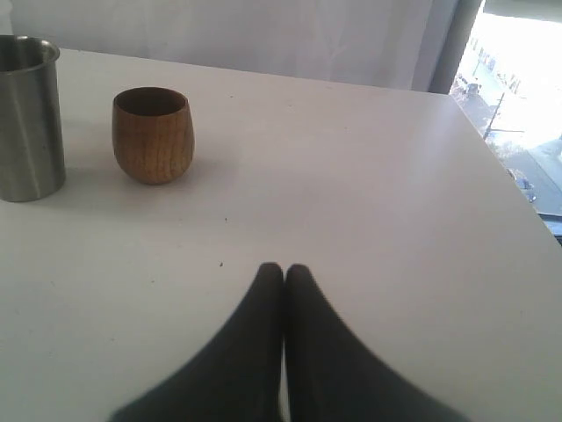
Q1. If I poke the wooden cup on its left side, will it slide toward the centre of the photo?
A1. Yes

Q2. If a caption for this image read 'the wooden cup is on the right, the steel tumbler is on the left', would the caption contain an error?
A2. No

Q3. If the camera pans right, will the steel tumbler drift toward the middle of the frame?
A3. No

